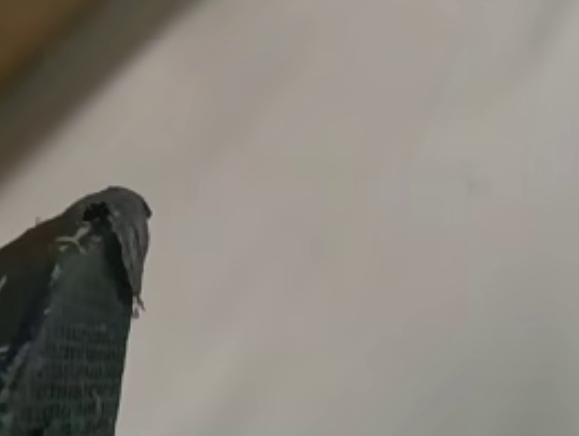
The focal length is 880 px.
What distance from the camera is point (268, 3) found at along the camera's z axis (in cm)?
28.9

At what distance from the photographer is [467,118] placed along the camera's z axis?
24.4 centimetres

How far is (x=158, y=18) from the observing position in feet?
0.952

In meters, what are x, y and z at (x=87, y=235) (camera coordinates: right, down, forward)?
(-0.020, 0.002, 0.087)

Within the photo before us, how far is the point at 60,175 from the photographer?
25.3cm

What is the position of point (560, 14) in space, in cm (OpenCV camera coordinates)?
(8.4, -6.3, 26.6)

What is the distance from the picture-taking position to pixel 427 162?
0.236 meters

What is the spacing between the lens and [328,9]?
0.930ft

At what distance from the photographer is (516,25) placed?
26.6cm

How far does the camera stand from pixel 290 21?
0.282 metres

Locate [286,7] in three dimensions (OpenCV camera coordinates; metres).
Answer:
(-0.001, -0.069, 0.286)

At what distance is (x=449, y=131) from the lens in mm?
242

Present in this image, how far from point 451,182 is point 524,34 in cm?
6.5
